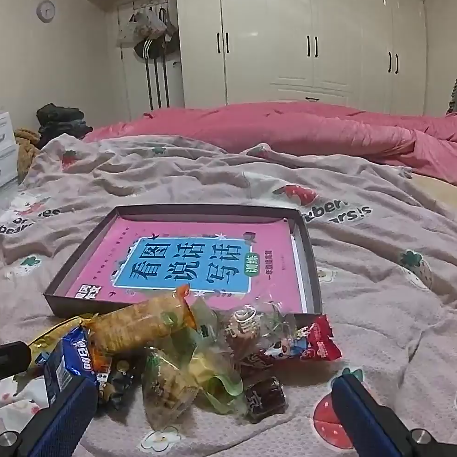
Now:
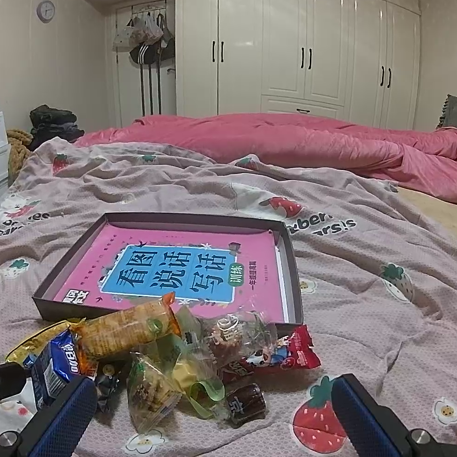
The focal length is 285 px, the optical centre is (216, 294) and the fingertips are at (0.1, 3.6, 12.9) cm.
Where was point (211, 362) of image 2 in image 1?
[228, 355]
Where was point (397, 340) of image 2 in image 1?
[418, 329]
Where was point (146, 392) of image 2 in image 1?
[161, 388]
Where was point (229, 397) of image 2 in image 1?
[247, 391]
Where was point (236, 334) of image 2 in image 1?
[254, 326]
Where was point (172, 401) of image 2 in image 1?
[188, 397]
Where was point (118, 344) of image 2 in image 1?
[132, 339]
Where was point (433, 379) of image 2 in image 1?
[455, 369]
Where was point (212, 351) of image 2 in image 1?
[229, 344]
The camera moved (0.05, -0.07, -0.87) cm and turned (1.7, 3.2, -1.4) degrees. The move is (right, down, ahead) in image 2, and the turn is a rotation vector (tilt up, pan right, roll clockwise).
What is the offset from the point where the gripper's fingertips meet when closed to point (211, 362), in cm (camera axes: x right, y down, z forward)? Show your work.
In image 1: (228, 355)
Lens distortion: small
Corrected for the turn = (228, 355) rotated by (-1.7, -3.2, 1.4) degrees = (210, 364)
Shift in y = 364 - 362 = 2 px, too small to triangulate
Depth by eye ≈ 23.0 cm
Right of the camera = (x - centre x) * depth / focal length = (211 - 216) * 23.0 / 285 = -0.4 cm
Down from the camera = (y - centre y) * depth / focal length = (362 - 294) * 23.0 / 285 = 5.5 cm
From the fingertips = (right, down, depth) - fingertips = (-0.4, 5.5, 23.0) - (0.1, 3.6, 12.9) = (-0.5, 1.9, 10.1) cm
Is that point where the fingertips would close? no
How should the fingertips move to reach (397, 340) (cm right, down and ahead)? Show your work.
In image 1: (418, 329)
Lens distortion: too large to triangulate
Depth by eye ≈ 26.8 cm
Right of the camera ≈ 20.2 cm
Down from the camera ≈ 5.0 cm
From the fingertips = (right, down, depth) - fingertips = (20.2, 5.0, 26.8) - (0.1, 3.6, 12.9) = (20.1, 1.4, 13.9) cm
Is that point where the fingertips would close? no
